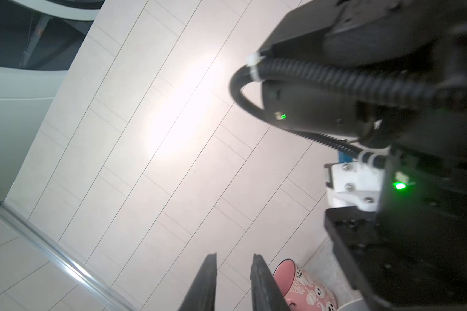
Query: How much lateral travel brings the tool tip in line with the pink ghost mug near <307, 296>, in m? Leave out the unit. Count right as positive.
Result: +0.150
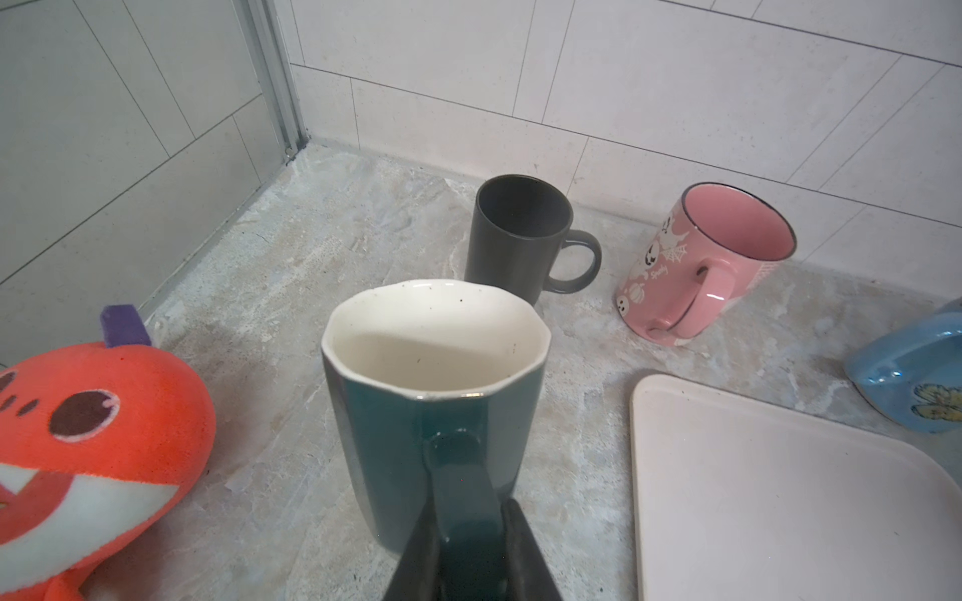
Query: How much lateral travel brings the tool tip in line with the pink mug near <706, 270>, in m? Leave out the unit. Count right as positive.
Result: +0.179
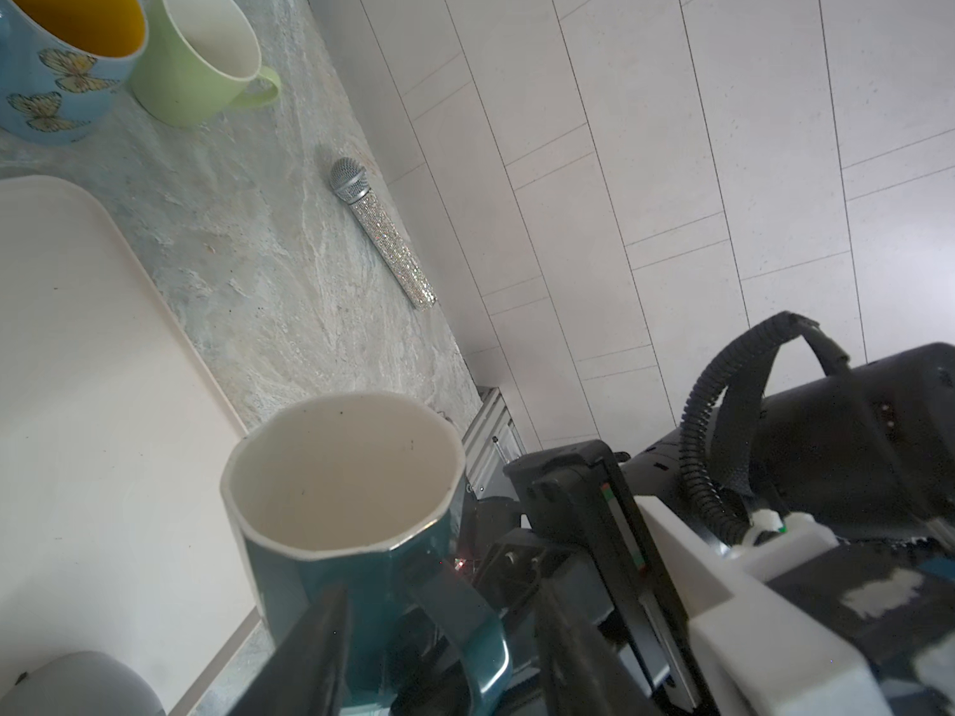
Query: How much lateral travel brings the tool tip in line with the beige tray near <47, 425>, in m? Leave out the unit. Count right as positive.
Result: -0.281
